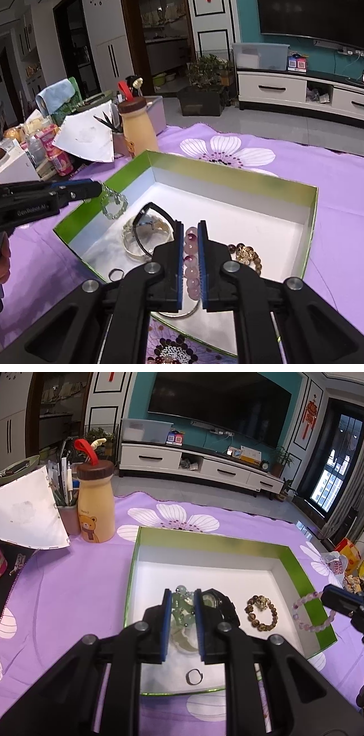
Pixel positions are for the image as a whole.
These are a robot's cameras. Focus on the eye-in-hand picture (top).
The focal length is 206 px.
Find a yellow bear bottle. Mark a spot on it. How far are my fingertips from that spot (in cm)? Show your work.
Where the fingertips would meet: at (193, 231), depth ≈ 12.9 cm
Yellow bear bottle: at (136, 128), depth ≈ 40.5 cm
Ahead = object depth - fingertip depth = 40.5 - 12.9 = 27.6 cm
Right of the fingertips ≈ -11.4 cm
Down from the fingertips ≈ -13.2 cm
Distance = √(ahead² + right² + down²) = √(27.6² + (-11.4)² + (-13.2)²) = 32.6 cm
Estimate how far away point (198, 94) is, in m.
1.69
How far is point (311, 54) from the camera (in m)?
1.40
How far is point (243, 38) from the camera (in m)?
1.61
